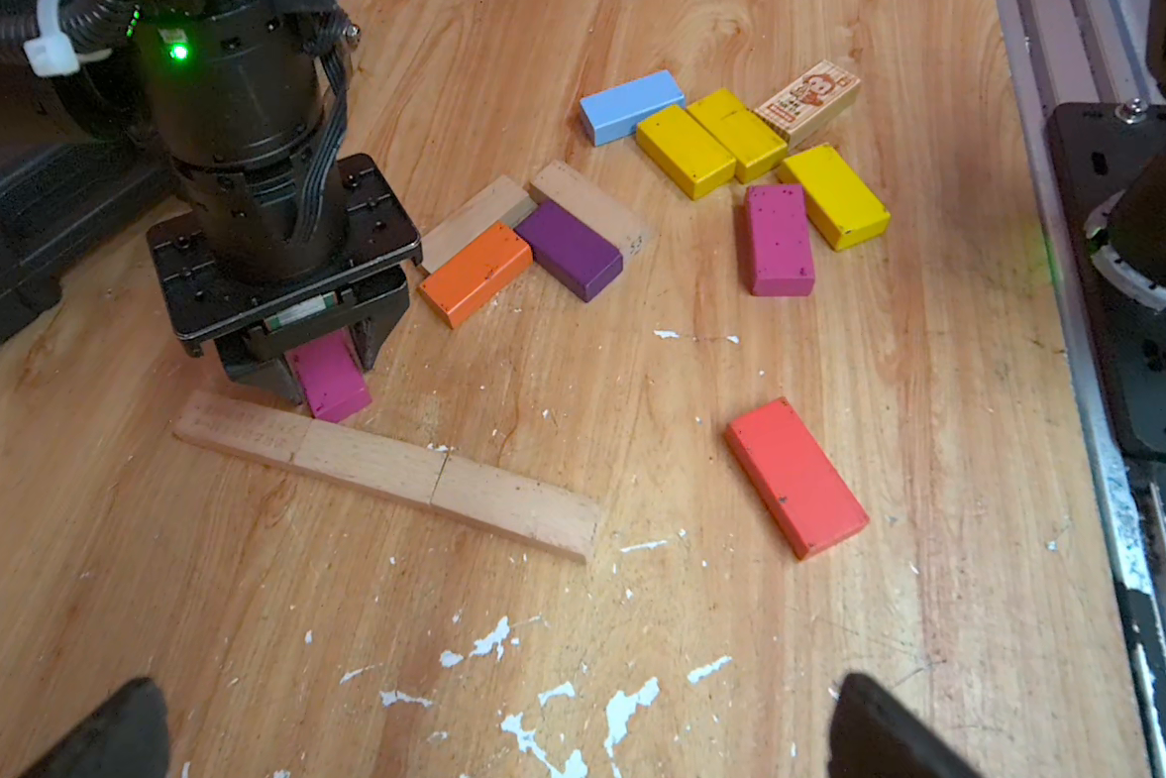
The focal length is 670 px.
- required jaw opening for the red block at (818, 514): 34 mm.
